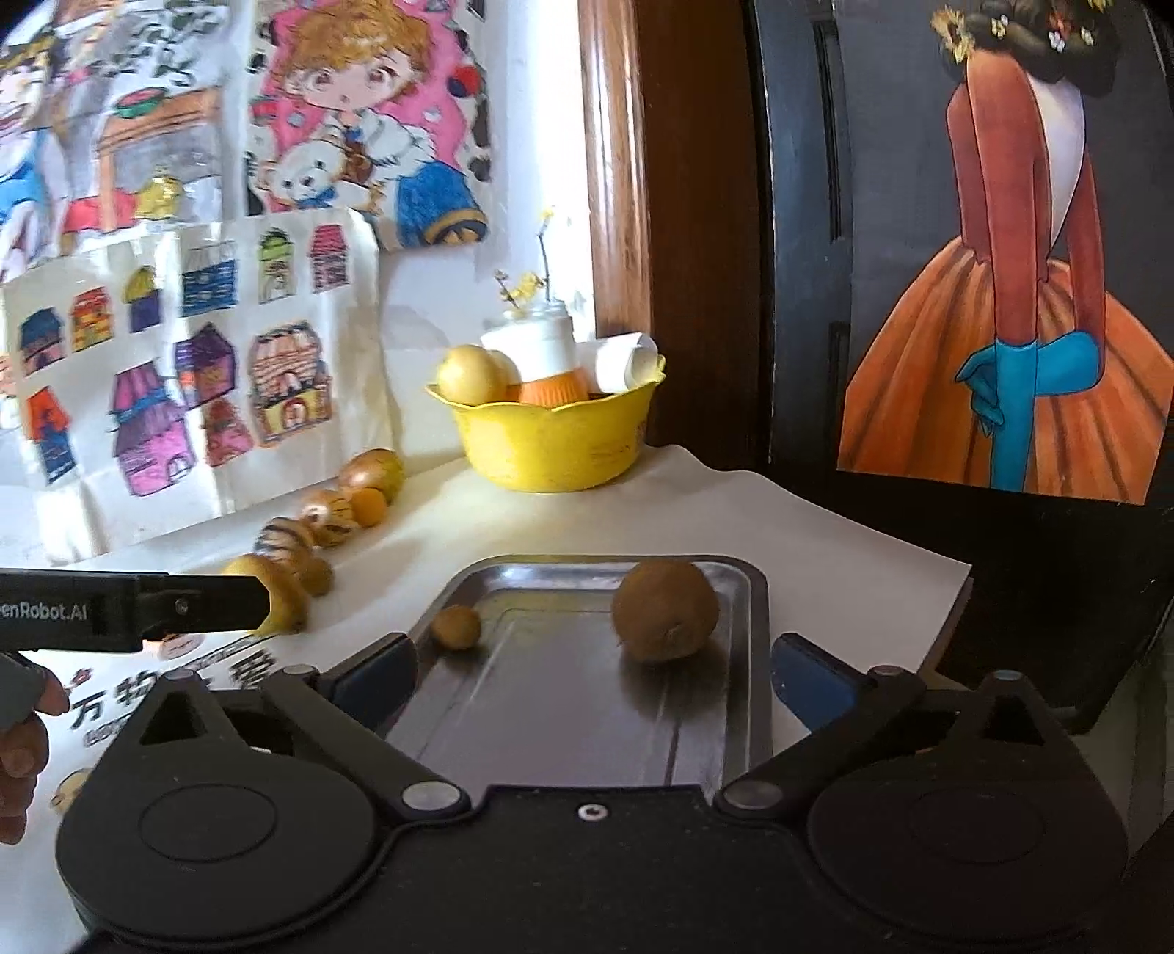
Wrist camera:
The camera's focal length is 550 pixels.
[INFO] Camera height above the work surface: 0.213 metres
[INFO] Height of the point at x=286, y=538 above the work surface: 0.036 metres
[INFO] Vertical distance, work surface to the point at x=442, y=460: 0.000 metres
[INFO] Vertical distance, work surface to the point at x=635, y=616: 0.040 metres
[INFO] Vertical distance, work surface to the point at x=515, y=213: 0.255 metres
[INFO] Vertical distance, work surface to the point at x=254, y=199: 0.302 metres
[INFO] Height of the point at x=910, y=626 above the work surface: 0.000 metres
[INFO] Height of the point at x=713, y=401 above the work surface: 0.025 metres
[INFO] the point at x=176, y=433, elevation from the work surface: 0.119 metres
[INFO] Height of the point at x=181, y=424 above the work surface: 0.125 metres
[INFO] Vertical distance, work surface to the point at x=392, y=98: 0.391 metres
